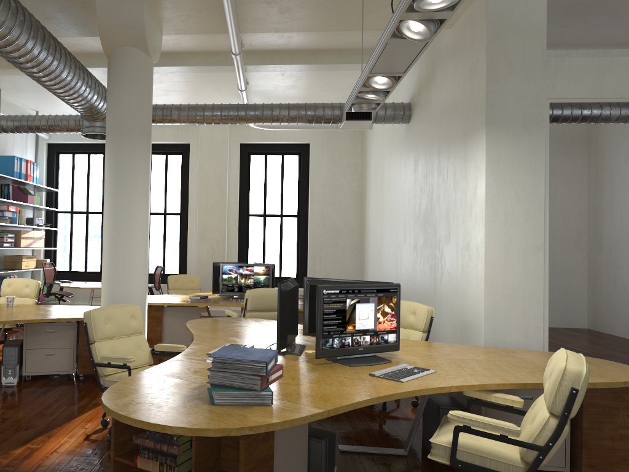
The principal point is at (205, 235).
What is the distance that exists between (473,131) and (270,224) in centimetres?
1447

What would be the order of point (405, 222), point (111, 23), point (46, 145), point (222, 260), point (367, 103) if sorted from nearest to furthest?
point (367, 103) → point (111, 23) → point (405, 222) → point (222, 260) → point (46, 145)

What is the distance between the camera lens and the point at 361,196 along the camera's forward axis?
12.1 metres

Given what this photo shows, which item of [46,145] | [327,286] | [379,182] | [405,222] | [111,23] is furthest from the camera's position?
[46,145]

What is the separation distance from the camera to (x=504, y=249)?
205 inches

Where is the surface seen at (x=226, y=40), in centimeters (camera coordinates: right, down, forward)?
(30, -274, 763)

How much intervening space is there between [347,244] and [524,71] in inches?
281

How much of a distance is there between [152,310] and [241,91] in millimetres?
3684

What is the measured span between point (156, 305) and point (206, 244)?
4.73 metres

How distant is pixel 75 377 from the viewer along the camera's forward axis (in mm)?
6296

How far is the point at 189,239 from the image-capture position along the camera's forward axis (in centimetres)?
1254

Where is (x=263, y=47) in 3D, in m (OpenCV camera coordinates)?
(0.84, -2.72, 7.88)

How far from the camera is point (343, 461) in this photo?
396 cm

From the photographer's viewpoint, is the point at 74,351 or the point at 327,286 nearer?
the point at 327,286

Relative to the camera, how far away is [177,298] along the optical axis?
329 inches

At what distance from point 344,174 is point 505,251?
7134 mm

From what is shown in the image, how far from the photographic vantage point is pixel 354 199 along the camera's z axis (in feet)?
39.8

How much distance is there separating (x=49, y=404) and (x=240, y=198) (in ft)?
26.7

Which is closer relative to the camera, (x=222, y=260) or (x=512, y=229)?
(x=512, y=229)

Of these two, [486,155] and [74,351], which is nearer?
[486,155]

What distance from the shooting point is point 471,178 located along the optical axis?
560cm

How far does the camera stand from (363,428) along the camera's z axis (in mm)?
4701

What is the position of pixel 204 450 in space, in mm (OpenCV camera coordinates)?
(-4, 1077, 2732)
